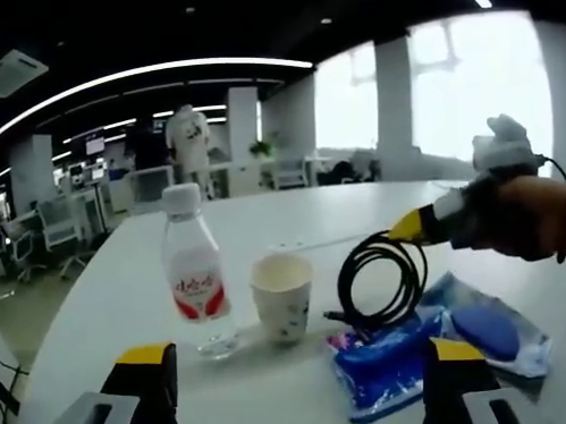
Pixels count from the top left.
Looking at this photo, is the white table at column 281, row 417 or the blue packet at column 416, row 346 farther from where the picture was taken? the blue packet
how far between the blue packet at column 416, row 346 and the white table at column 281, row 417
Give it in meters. 0.147 meters
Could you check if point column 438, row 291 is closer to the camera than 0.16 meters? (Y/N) N
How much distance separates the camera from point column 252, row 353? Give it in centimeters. 22.3 centimeters
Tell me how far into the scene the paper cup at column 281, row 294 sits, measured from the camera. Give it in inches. 8.0 inches
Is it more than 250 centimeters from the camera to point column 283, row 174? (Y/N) Y
